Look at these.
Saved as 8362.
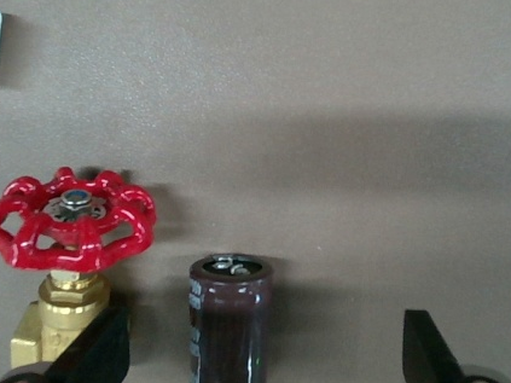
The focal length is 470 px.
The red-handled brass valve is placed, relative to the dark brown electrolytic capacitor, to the left in this shot.
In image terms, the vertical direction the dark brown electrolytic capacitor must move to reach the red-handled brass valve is up.
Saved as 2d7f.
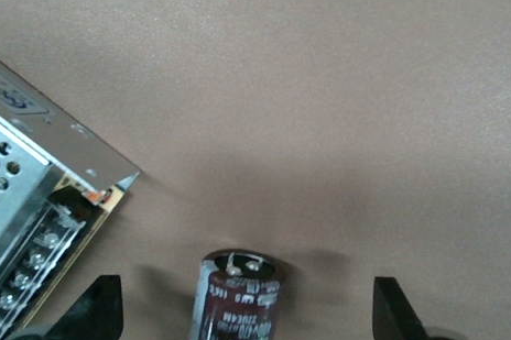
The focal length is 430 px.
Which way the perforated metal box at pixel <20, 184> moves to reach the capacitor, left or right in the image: right.
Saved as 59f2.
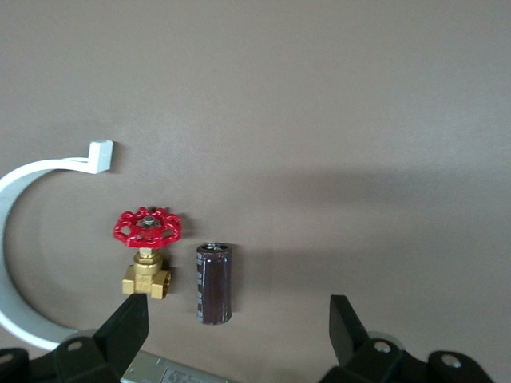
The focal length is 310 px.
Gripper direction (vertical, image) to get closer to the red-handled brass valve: up.
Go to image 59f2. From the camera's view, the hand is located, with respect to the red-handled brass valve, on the right.
